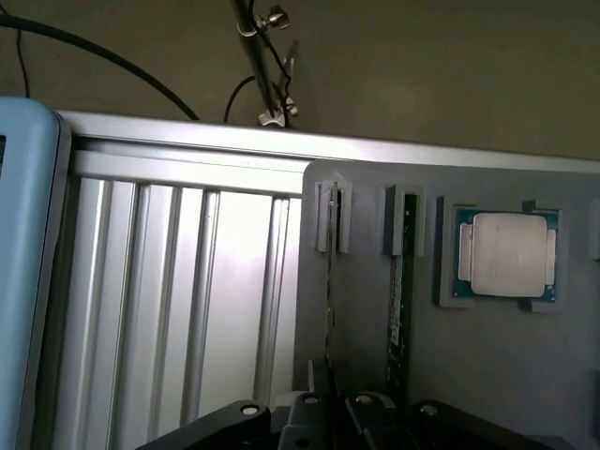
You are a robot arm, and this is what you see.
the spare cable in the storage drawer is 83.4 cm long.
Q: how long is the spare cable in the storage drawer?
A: the spare cable is 83.4 cm long.
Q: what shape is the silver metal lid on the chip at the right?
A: it's roughly square with rounded corners.
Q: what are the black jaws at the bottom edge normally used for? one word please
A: gripping
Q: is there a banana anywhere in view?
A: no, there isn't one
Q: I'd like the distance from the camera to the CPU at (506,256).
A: approximately 7.3 inches
